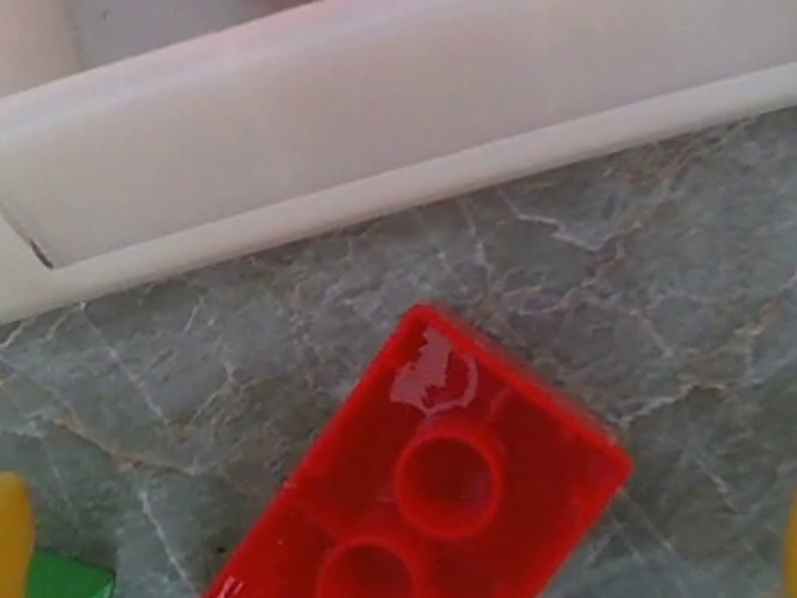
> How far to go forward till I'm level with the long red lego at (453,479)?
14 mm.
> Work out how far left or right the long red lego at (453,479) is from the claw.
Right: 5 mm.
